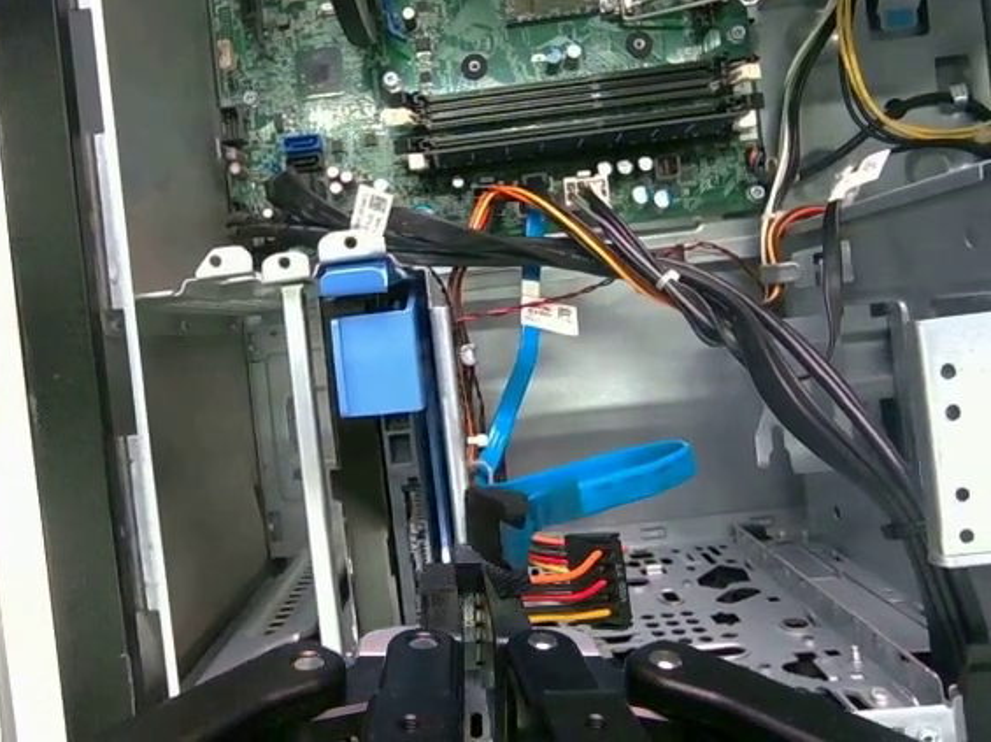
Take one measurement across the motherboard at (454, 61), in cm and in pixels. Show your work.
Actual size ≈ 24.4 cm
Edge pixels: (214, 61), (755, 61)
Apparent size = 755 - 214 = 541 px
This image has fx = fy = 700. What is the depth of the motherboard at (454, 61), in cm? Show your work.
Distance from the camera = focal length × actual size / apparent size = 700 × 24.4 / 541 = 31.6 cm
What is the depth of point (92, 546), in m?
0.169
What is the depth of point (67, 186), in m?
0.169
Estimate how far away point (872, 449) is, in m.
0.206
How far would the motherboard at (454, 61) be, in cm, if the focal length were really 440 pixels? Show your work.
Distance from the camera = focal length × actual size / apparent size = 440 × 24.4 / 541 = 19.8 cm
